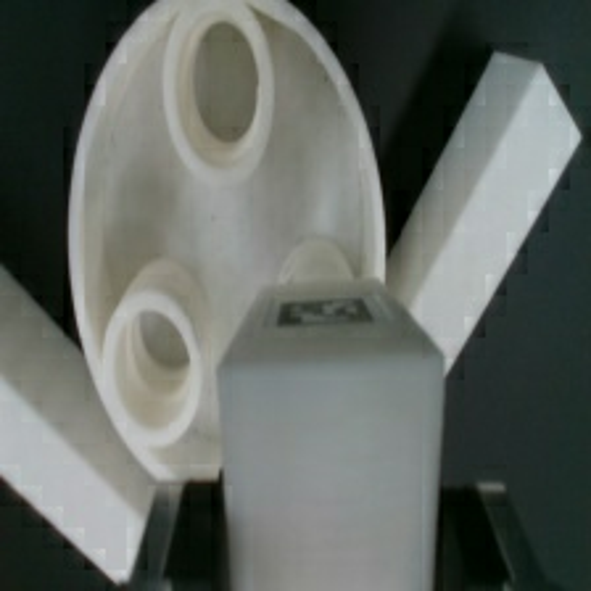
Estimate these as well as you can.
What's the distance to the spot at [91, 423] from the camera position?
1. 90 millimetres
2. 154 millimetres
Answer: 2.
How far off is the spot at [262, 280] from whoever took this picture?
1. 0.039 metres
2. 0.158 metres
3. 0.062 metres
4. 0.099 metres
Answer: 2.
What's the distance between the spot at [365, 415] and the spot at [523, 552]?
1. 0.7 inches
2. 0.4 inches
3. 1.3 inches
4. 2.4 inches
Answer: 3.
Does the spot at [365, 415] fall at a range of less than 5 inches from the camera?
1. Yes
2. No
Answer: 1.
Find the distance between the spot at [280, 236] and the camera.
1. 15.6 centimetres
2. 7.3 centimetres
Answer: 1.
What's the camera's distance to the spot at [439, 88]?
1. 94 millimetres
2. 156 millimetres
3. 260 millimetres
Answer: 2.
